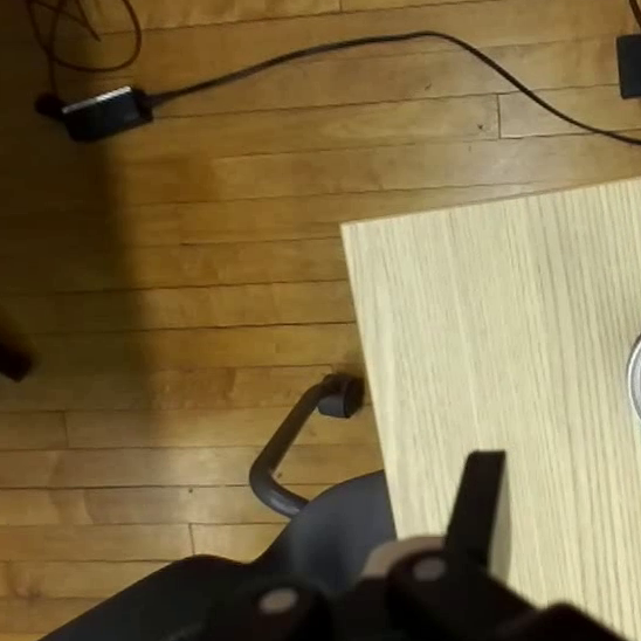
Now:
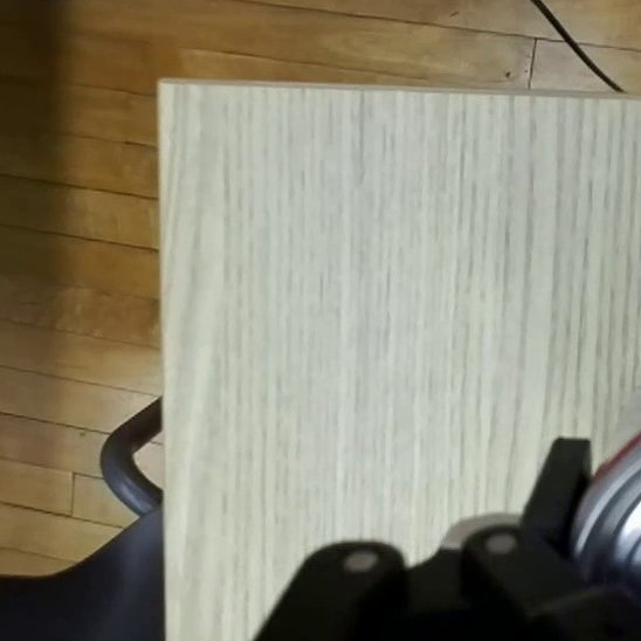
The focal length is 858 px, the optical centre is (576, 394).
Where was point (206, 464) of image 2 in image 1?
[401, 423]
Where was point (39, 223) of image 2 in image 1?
[122, 325]
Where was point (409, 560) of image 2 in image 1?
[520, 450]
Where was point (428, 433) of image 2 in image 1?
[517, 380]
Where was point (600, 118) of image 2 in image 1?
[574, 199]
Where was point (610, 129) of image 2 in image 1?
[580, 203]
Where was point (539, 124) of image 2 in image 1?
[544, 208]
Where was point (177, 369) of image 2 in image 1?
[375, 374]
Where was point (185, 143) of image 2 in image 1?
[362, 255]
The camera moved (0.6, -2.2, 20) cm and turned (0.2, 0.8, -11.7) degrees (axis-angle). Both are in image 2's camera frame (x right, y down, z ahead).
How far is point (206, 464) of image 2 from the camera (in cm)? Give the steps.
In image 1: (401, 423)
Lens distortion: small
Corrected for the turn = (401, 423) rotated by (-0.2, -0.8, 11.7) degrees = (386, 389)
Disparity in x = 386 - 206 = 180 px
Pixels from centre = 386 - 576 = -190 px
Depth = (focal length * move right - pixels from centre * move ahead) / disparity = (858 * 0.6 - (-190) * 20) / 180 = (514.8 - (-3800)) / 180 = 4314.8 / 180 = 24.0 cm
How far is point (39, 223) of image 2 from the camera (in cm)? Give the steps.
In image 1: (122, 325)
Lens distortion: small
Corrected for the turn = (122, 325) rotated by (-0.2, -0.8, 11.7) degrees = (130, 235)
Disparity in x = 130 - 39 = 91 px
Pixels from centre = 130 - 576 = -446 px
Depth = (focal length * move right - pixels from centre * move ahead) / disparity = (858 * 0.6 - (-446) * 20) / 91 = (514.8 - (-8920)) / 91 = 9434.8 / 91 = 103.7 cm
